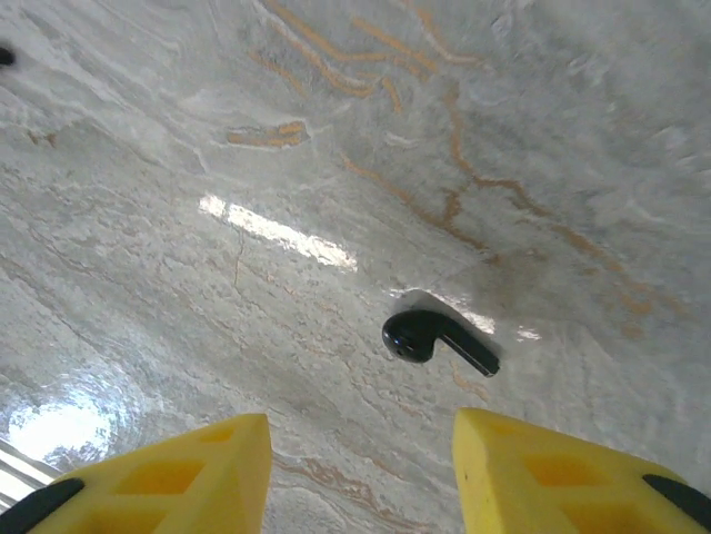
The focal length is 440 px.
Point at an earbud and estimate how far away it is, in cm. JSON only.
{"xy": [411, 333], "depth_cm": 11.7}
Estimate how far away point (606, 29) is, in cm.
8.7
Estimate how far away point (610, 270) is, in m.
0.104
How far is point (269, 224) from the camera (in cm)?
12.7
